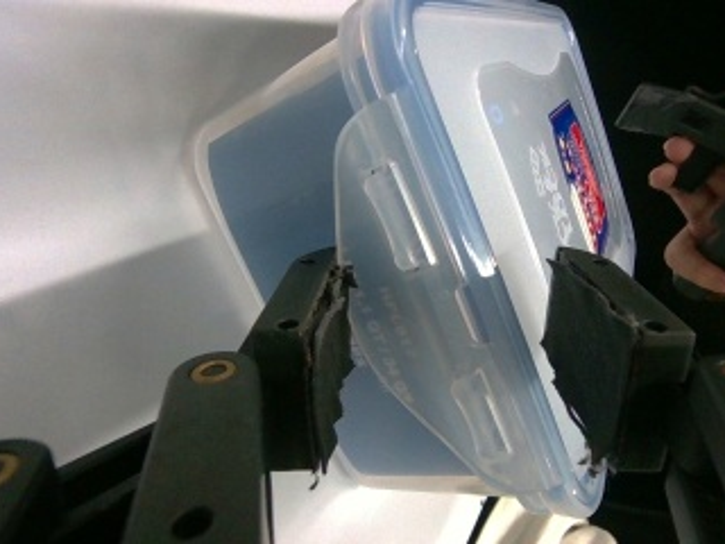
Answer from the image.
Q: How far is the point at (62, 282) from where the picture was taken (inches)?
A: 3.9 inches
Q: What is the distance between the camera and the point at (596, 404) (inches)?
A: 2.8 inches
Q: What's the 3D distance the point at (596, 404) to the point at (356, 146) (inches)?
A: 2.2 inches
Q: Find the distance between the point at (139, 420) and the point at (62, 282). (Unit: inches)
A: 1.2 inches
